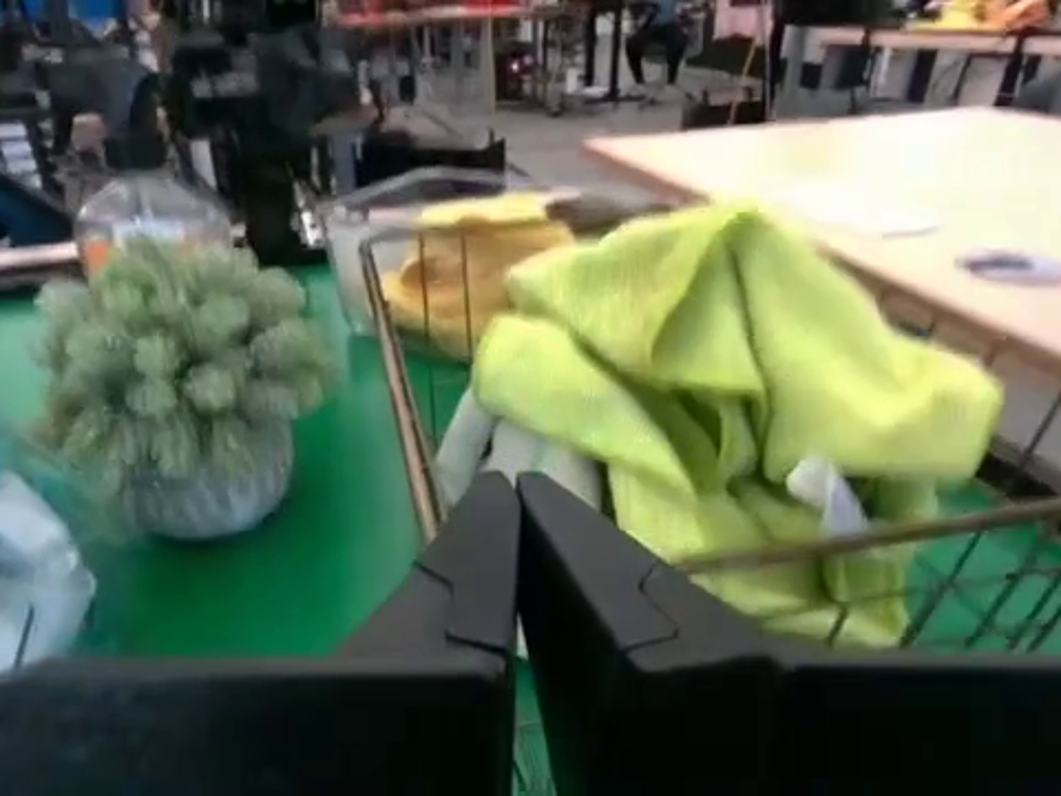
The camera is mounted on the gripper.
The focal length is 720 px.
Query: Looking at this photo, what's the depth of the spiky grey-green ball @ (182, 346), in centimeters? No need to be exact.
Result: 31
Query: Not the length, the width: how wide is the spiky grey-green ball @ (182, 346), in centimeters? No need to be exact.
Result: 13
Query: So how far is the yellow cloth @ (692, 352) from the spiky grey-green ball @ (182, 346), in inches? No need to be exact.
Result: 8
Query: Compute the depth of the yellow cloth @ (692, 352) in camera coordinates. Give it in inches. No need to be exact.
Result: 10
